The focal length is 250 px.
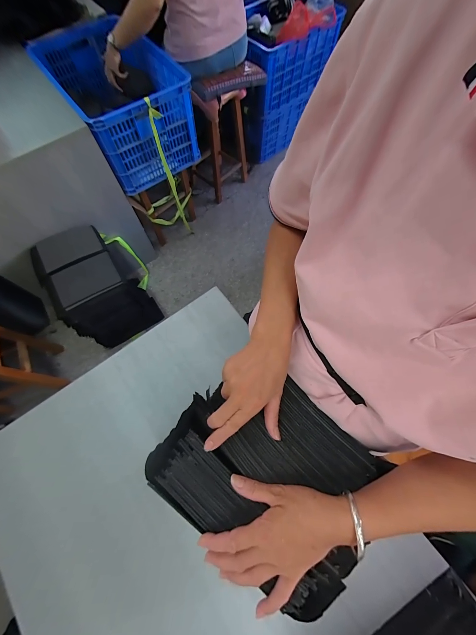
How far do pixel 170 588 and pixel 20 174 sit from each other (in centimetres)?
115.0

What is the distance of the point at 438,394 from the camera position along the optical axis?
217 millimetres

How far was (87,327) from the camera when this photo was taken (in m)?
0.996

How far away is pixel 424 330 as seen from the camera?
0.196m

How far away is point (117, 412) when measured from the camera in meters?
0.520

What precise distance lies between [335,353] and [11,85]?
132.4cm

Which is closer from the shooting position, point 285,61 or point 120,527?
point 120,527

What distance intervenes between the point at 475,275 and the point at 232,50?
1448mm

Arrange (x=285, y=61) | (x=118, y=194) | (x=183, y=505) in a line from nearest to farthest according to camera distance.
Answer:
(x=183, y=505)
(x=118, y=194)
(x=285, y=61)

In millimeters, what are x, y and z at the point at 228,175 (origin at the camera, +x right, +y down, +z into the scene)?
(-60, -878, 1554)

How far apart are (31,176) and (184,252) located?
30.86 inches

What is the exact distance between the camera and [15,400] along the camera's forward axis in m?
1.193

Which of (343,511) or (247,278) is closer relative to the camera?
(343,511)

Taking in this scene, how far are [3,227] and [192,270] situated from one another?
2.625 ft

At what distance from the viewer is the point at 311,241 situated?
0.241 metres

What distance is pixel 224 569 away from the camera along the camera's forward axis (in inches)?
11.73

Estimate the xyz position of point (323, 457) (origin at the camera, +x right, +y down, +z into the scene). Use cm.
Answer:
(11.8, 19.2, 34.5)

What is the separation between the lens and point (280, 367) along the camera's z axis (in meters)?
0.330

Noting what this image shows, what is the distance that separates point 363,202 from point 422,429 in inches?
8.28

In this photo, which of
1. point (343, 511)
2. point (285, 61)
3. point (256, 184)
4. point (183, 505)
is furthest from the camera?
point (256, 184)

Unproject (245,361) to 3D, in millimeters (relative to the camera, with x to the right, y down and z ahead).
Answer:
(9, 58, 325)

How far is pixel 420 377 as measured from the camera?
0.735 feet

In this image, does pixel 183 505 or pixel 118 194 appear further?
pixel 118 194
